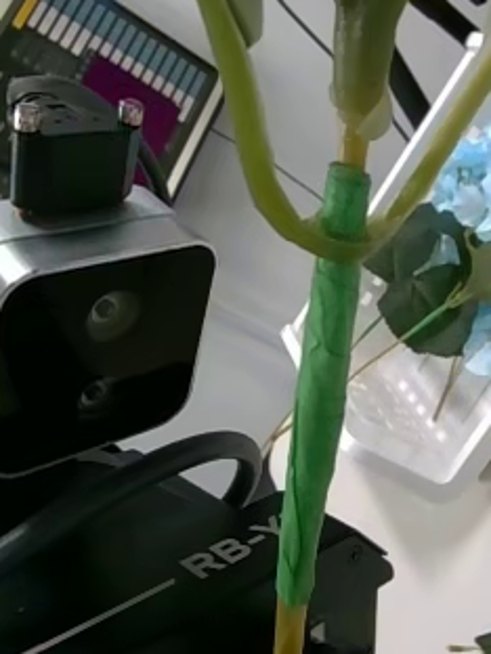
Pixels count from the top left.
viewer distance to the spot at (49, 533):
15.1 centimeters
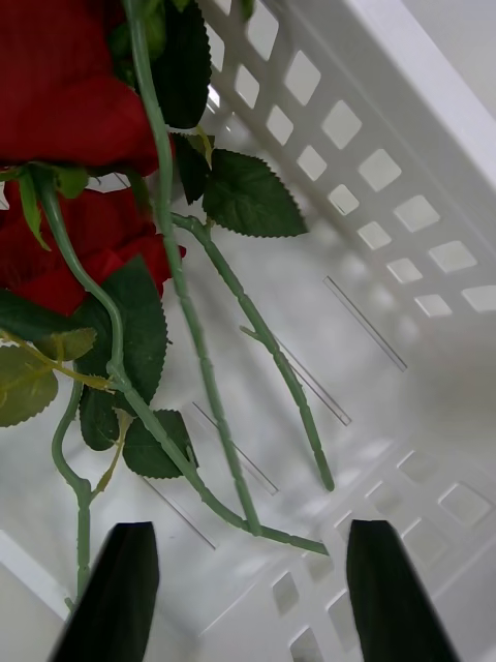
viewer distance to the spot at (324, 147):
18.9 centimeters
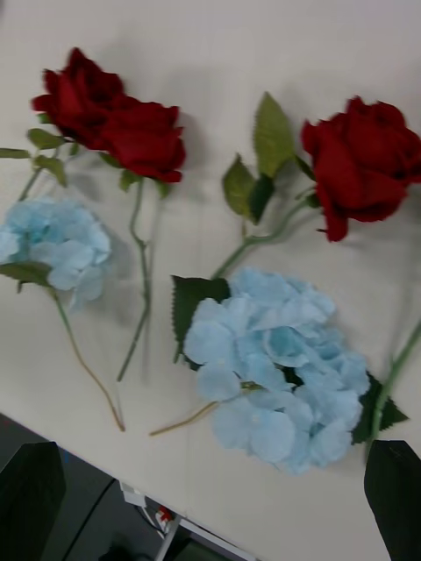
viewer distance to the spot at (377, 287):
28.1 centimeters
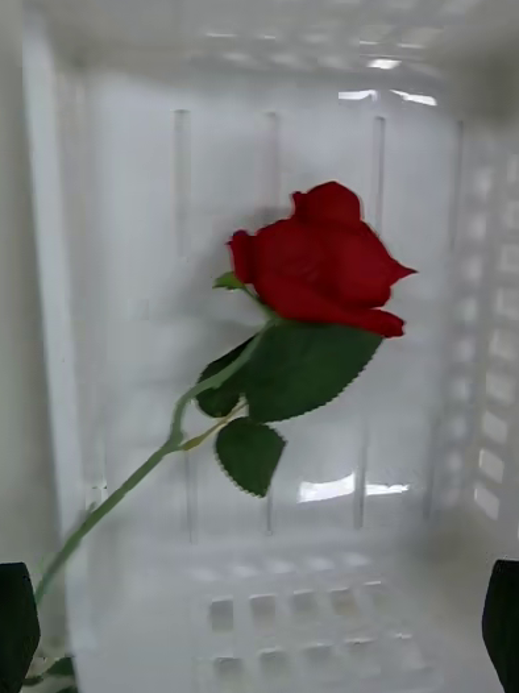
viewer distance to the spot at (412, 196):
29.0 centimeters
